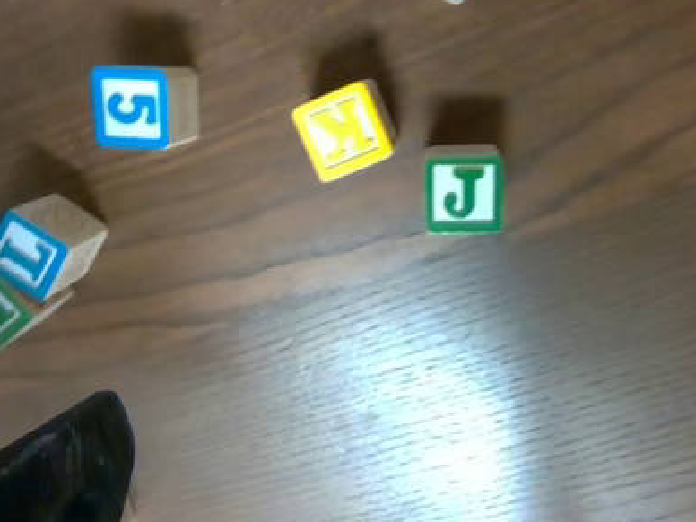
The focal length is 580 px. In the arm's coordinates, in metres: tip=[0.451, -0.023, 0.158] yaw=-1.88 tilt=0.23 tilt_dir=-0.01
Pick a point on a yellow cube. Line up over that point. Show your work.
Yellow cube: pixel (345, 126)
Where the gripper would land: (431, 230)
Error right in the picture ≈ -0.031 m
Error up in the picture ≈ 0.039 m
Picture right, in the arm's axes = (cos(yaw), sin(yaw)) = (cos(-1.88), sin(-1.88)) = (-0.304, -0.953)
Picture up, in the arm's axes = (-sin(yaw), cos(yaw)) = (0.953, -0.304)
Move = error right × picture right + error up × picture up = -0.031 × (-0.304, -0.953) + 0.039 × (0.953, -0.304) = (0.047, 0.018) m
Target = tip + move = (0.451, -0.023) + (0.047, 0.018) = (0.498, -0.005) m
Length of the move = √(0.047² + 0.018²) = 0.050 m
Already lined up (within 0.02 m)? 0.050 ≥ 0.02, so no
